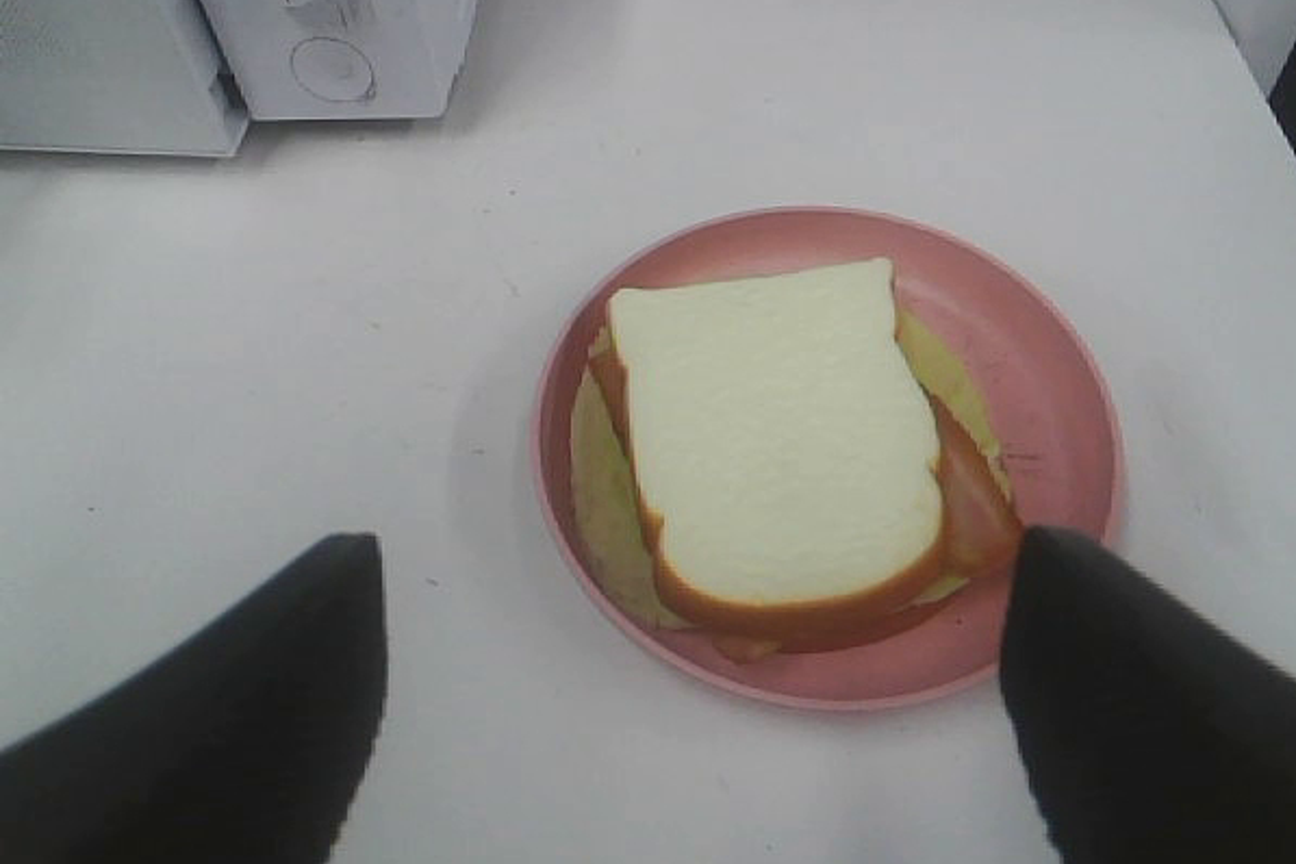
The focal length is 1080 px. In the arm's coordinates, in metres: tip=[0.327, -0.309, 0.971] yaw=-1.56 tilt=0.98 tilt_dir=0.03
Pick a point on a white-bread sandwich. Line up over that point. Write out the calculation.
White-bread sandwich: pixel (778, 448)
Spot straight below the gripper: below the image
Gap right in the image: about 0.027 m
Gap up in the image: about 0.124 m
Image right, in the arm's axes = (cos(yaw), sin(yaw)) = (cos(-1.56), sin(-1.56)) = (0.011, -1.000)
Image up, in the arm's axes = (-sin(yaw), cos(yaw)) = (1.000, 0.011)
Move = gap right * image right + gap up * image up = 0.027 * (0.011, -1.000) + 0.124 * (1.000, 0.011) = (0.124, -0.026) m
Target = tip + move = (0.327, -0.309) + (0.124, -0.026) = (0.451, -0.335) m
Distance to move = sqrt(0.124^2 + (-0.026)^2) = 0.127 m
Lined up to begin with (within 0.02 m)? 0.127 >= 0.02, so no
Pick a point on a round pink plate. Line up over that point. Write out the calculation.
Round pink plate: pixel (1064, 391)
Spot straight below the gripper: below the image
Gap right in the image: about 0.136 m
Gap up in the image: about 0.165 m
Image right, in the arm's axes = (cos(yaw), sin(yaw)) = (cos(-1.56), sin(-1.56)) = (0.011, -1.000)
Image up, in the arm's axes = (-sin(yaw), cos(yaw)) = (1.000, 0.011)
Move = gap right * image right + gap up * image up = 0.136 * (0.011, -1.000) + 0.165 * (1.000, 0.011) = (0.166, -0.134) m
Target = tip + move = (0.327, -0.309) + (0.166, -0.134) = (0.493, -0.443) m
Distance to move = sqrt(0.166^2 + (-0.134)^2) = 0.213 m
Lined up to begin with (within 0.02 m)? 0.213 >= 0.02, so no
